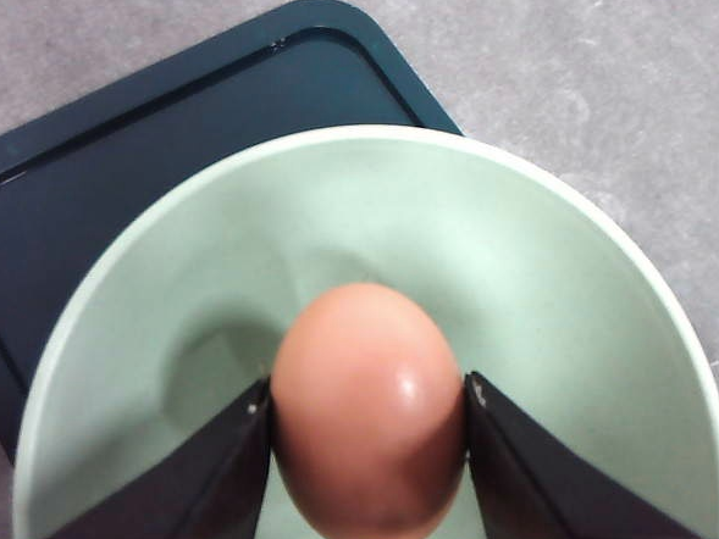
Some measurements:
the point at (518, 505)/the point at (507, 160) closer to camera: The point at (518, 505)
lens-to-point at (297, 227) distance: 13.8 cm
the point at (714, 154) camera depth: 20.8 cm
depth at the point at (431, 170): 12.8 cm
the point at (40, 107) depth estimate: 18.8 cm
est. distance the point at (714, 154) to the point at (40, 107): 24.2 cm
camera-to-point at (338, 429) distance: 10.7 cm
